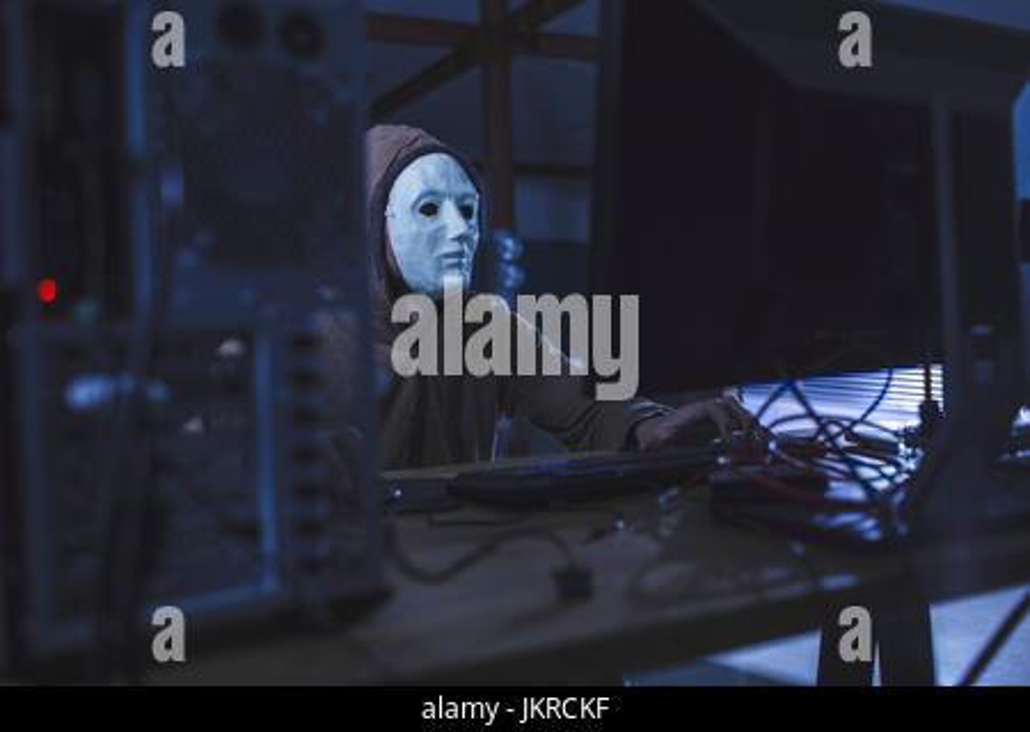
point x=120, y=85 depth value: 94 centimeters.
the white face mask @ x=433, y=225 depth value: 198 centimeters.
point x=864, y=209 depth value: 118 centimeters.
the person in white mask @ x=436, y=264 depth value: 199 centimeters.
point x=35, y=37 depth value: 93 centimeters.
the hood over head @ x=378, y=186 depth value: 202 centimeters.
